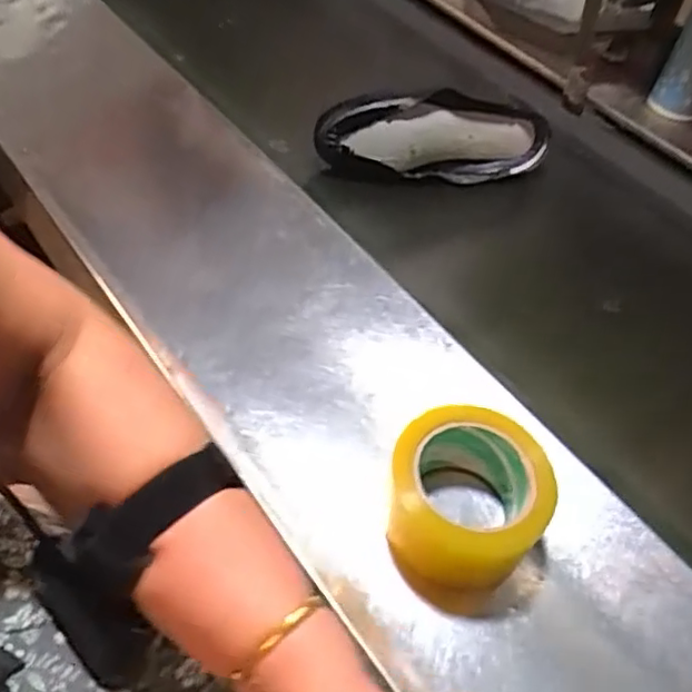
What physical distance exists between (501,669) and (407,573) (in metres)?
0.083

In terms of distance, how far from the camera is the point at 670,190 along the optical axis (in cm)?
90.6

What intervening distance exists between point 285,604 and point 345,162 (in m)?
0.589

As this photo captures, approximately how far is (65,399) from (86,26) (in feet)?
2.384

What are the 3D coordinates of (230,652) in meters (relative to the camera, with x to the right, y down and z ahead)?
(-0.049, 0.129, 0.290)

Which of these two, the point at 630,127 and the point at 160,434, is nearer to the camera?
the point at 160,434

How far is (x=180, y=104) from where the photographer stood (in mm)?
784

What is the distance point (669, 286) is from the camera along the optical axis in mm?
832

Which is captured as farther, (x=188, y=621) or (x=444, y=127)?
(x=444, y=127)

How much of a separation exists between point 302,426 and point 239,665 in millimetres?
265

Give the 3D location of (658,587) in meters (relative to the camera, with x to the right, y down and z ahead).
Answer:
(0.219, 0.170, 0.482)

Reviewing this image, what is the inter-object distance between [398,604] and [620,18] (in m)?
0.874

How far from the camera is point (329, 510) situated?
49.6cm

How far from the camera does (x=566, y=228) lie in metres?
0.820

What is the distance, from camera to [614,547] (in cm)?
49.8

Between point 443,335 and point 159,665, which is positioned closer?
point 159,665

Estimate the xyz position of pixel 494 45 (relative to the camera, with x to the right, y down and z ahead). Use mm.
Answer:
(223, -453, 1035)

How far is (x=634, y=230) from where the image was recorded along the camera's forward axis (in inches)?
31.81

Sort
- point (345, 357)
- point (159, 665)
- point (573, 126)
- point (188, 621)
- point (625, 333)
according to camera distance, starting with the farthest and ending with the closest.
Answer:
point (573, 126), point (625, 333), point (345, 357), point (159, 665), point (188, 621)

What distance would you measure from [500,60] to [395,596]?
2.831 ft

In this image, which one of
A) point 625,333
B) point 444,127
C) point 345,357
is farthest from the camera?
point 625,333

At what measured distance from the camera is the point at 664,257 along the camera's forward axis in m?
0.817

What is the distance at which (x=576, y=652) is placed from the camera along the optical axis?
1.486 ft
